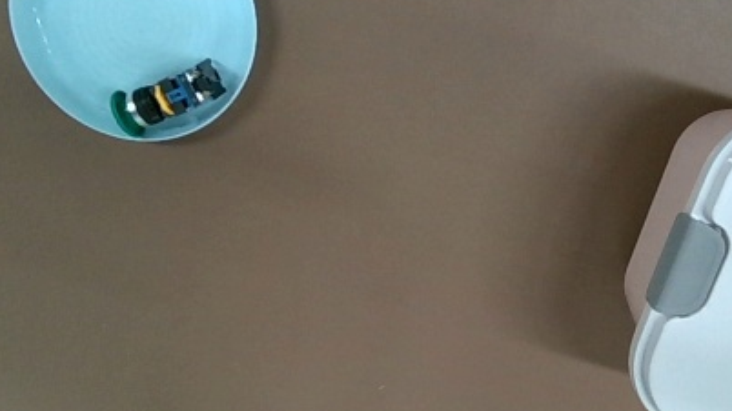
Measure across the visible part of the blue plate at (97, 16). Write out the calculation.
True size ≈ 18.5 cm
Opposite edges: (10, 16), (255, 16)
Size in the image = 255 − 10 = 245 px
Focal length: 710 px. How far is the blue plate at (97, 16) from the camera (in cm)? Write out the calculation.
Distance = focal length × true size ÷ size in the image = 710 × 18.5 ÷ 245 = 53.6 cm
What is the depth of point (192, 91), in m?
0.527
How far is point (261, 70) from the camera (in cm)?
55.8
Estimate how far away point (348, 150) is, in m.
0.576
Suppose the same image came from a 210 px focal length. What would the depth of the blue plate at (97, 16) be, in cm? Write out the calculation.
Distance = focal length × true size ÷ size in the image = 210 × 18.5 ÷ 245 = 15.9 cm
